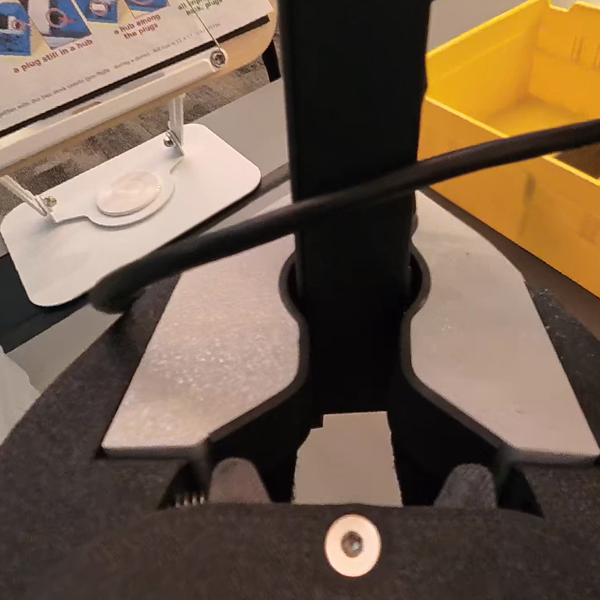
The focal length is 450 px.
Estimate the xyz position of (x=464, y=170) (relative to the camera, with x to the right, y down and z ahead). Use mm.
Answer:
(27, -22, 69)

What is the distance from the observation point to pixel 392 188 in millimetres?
69

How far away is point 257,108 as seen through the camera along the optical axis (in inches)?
20.90

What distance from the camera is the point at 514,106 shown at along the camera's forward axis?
434mm

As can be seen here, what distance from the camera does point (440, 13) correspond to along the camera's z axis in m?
0.593

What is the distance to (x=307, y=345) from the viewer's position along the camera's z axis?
8.1 centimetres

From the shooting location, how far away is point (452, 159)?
68 millimetres

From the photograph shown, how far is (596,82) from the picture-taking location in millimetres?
373

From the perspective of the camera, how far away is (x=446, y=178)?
69mm

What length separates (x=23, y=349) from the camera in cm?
38.9

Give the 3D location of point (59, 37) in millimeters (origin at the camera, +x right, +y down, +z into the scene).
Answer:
(-152, -174, 291)
